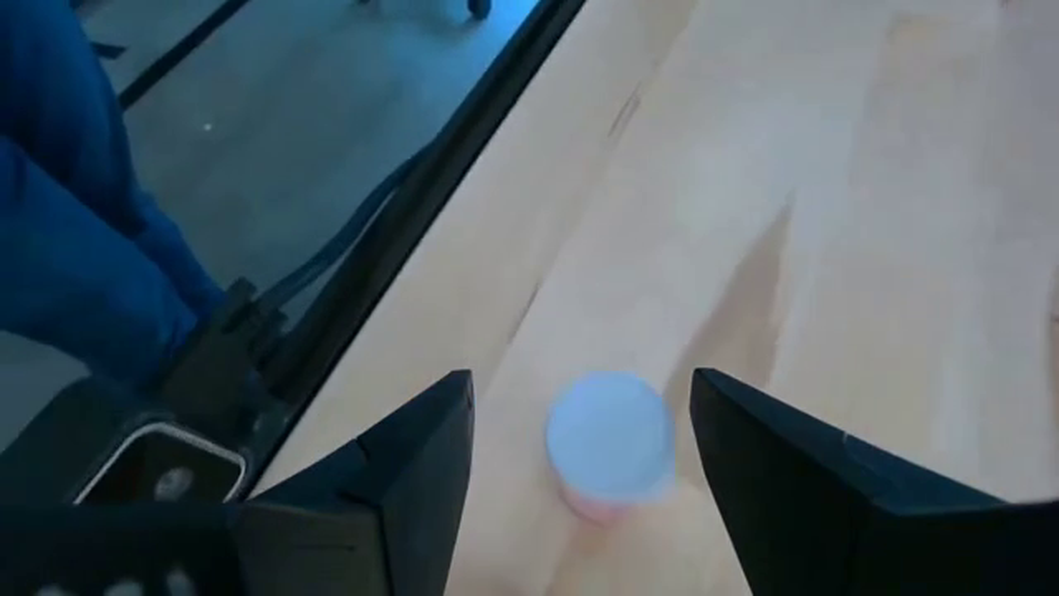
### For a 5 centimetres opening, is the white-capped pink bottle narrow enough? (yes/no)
Yes

